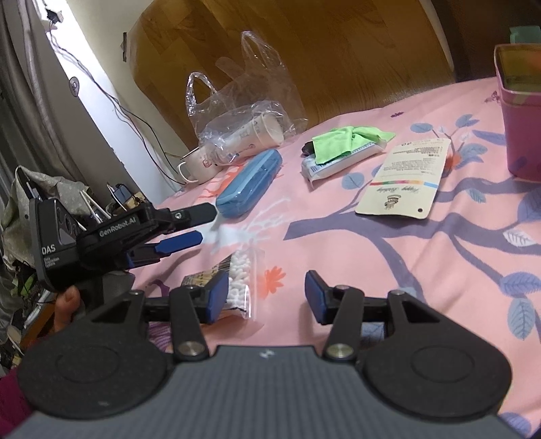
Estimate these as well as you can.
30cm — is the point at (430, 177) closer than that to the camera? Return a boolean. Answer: true
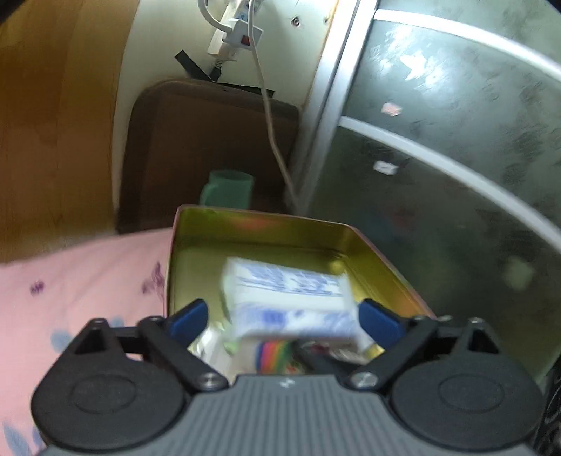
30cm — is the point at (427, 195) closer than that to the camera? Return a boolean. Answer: false
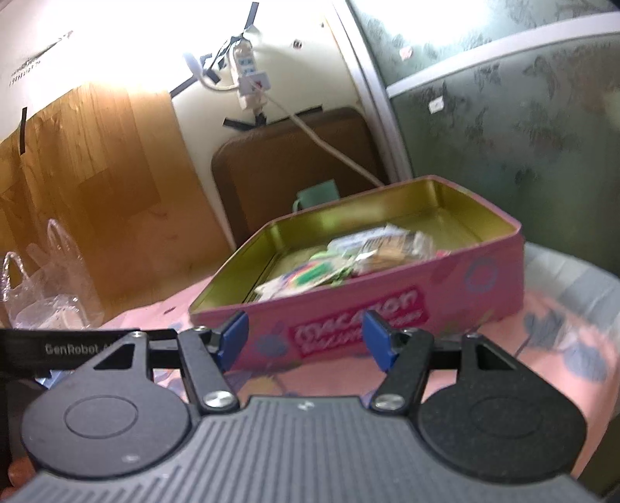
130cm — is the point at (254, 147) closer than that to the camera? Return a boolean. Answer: true
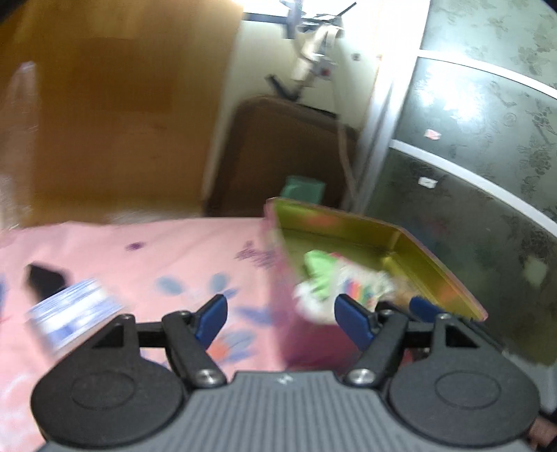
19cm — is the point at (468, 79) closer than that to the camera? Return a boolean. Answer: false
